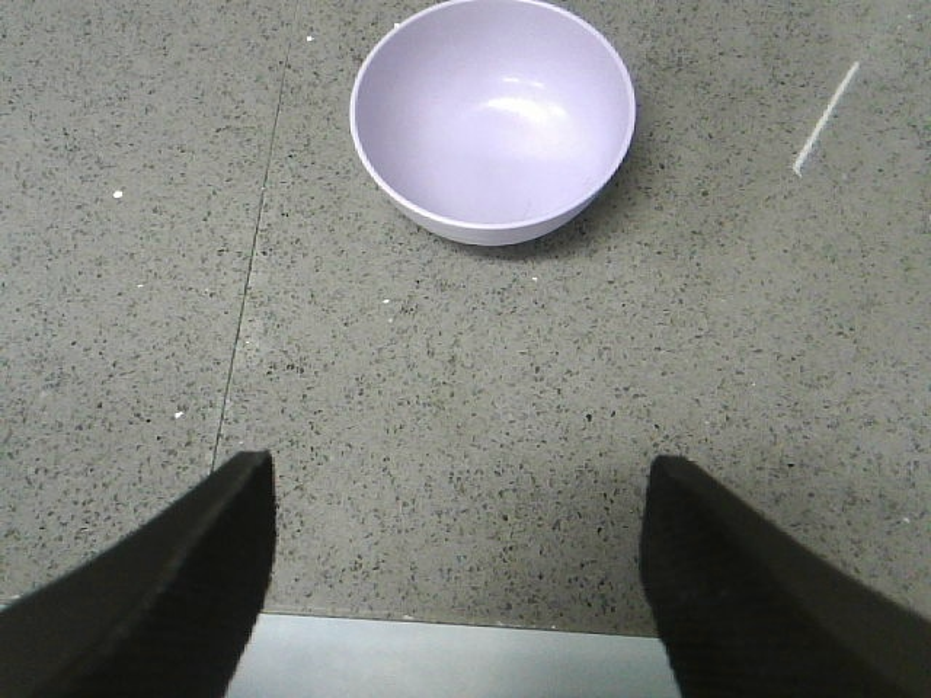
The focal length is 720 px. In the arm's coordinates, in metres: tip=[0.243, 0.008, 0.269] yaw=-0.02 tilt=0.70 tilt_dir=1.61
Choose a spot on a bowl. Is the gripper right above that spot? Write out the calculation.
Bowl: at (492, 108)
Going straight down, the gripper lands at: (482, 549)
Gap right in the picture ~ 0.004 m
Gap up in the picture ~ 0.227 m
Picture right, in the arm's axes = (cos(yaw), sin(yaw)) = (cos(-0.02), sin(-0.02)) = (1.000, -0.020)
Picture up, in the arm's axes = (-sin(yaw), cos(yaw)) = (0.020, 1.000)
Move = gap right * picture right + gap up * picture up = 0.004 * (1.000, -0.020) + 0.227 * (0.020, 1.000) = (0.009, 0.227) m
Goal = tip + move = (0.243, 0.008) + (0.009, 0.227) = (0.252, 0.235) m
Distance to move = sqrt(0.009**2 + 0.227**2) = 0.227 m
Lined up (within 0.02 m)? 0.227 >= 0.02, so no
